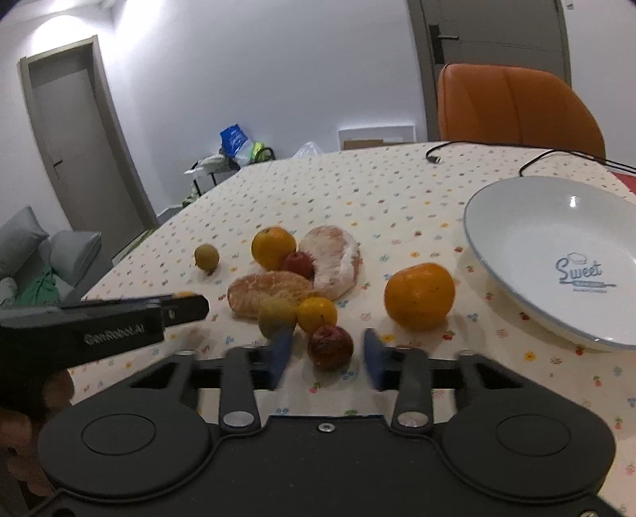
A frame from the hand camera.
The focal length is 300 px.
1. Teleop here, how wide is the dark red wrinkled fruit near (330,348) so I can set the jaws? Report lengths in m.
0.025 meters
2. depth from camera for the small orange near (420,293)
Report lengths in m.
0.156 meters
